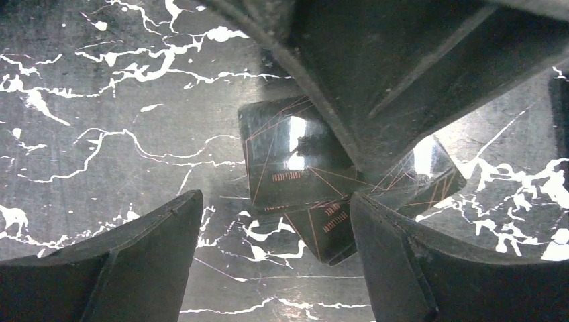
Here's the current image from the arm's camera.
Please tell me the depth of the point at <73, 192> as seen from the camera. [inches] 7.3 inches
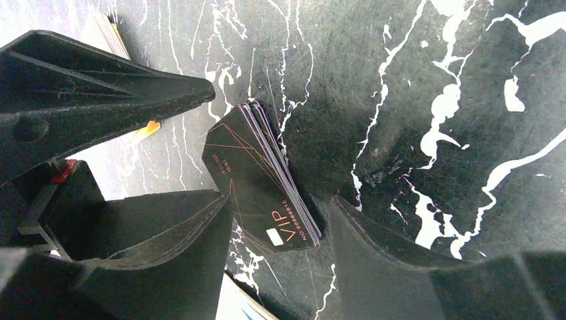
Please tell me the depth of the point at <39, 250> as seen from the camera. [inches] 5.7 inches
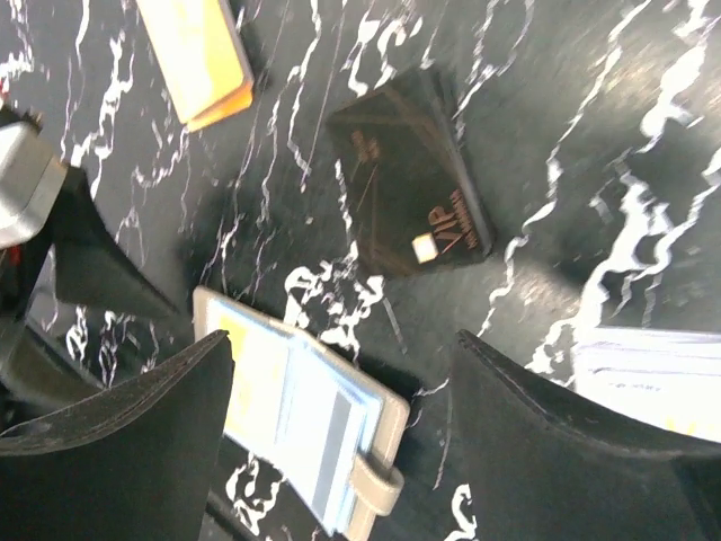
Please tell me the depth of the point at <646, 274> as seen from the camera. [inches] 7.6 inches
